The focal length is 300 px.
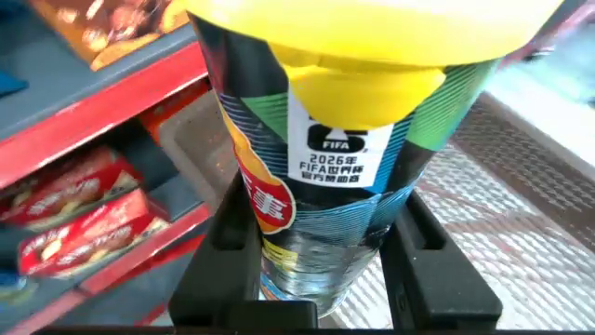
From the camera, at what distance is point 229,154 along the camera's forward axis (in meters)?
0.44

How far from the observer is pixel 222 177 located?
420mm

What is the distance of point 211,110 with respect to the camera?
1.341ft

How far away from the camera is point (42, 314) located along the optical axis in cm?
61.5
